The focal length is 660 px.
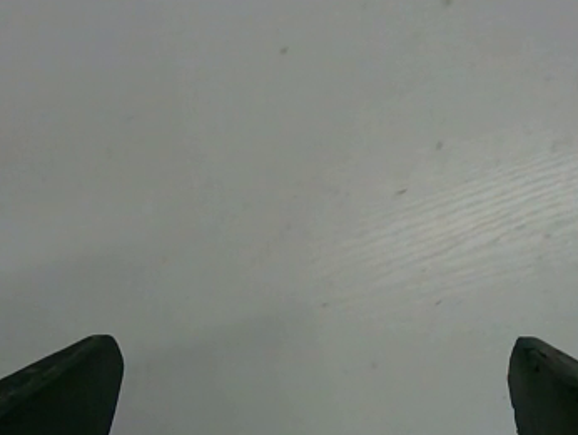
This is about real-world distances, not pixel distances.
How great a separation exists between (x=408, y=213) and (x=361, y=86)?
0.246ft

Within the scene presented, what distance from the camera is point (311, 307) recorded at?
361 mm

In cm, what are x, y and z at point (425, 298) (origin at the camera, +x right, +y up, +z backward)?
(7.6, -4.5, -36.3)

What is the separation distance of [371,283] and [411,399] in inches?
2.72

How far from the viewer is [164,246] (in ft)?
1.188

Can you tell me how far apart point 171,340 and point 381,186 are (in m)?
0.144

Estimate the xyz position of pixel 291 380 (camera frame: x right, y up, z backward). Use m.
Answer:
(0.000, -0.090, -0.359)

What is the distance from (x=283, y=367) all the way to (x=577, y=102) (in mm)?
225

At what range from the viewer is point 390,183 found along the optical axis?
367 millimetres

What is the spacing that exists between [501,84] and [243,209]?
0.534ft

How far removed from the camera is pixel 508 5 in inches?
14.74

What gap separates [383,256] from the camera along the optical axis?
14.33 inches

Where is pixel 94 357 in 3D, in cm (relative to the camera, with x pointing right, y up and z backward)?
(-4.2, -3.0, -14.0)

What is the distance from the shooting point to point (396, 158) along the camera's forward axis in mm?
368

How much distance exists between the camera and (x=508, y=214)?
0.367 meters

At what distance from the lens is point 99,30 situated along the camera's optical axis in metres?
0.369

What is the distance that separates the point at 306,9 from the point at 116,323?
0.202 meters

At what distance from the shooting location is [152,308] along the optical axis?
0.360 m
